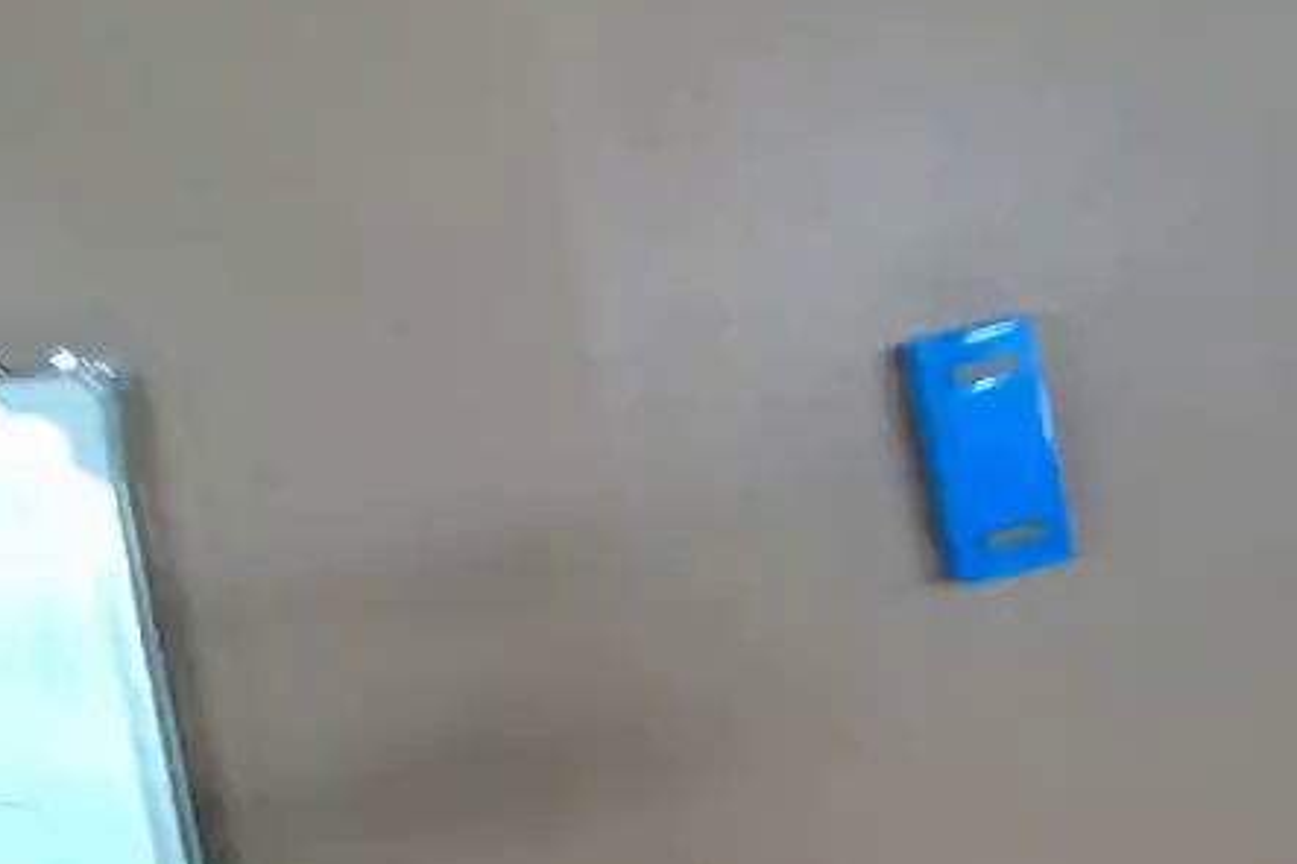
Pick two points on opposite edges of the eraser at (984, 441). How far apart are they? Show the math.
Physical size ≈ 10.8 cm
Edge pixels: (962, 327), (1011, 574)
Size in pixels = sqrt((1011 - 962)^2 + (574 - 327)^2) = 252 px
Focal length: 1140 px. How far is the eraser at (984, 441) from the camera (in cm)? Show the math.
Distance from the camera = focal length * physical size / size in pixels = 1140 * 10.8 / 252 = 48.9 cm
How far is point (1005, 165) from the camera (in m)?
0.50
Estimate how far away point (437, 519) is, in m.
0.50
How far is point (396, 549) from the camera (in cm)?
50.3
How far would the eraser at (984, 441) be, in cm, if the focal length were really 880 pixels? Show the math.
Distance from the camera = focal length * physical size / size in pixels = 880 * 10.8 / 252 = 37.7 cm
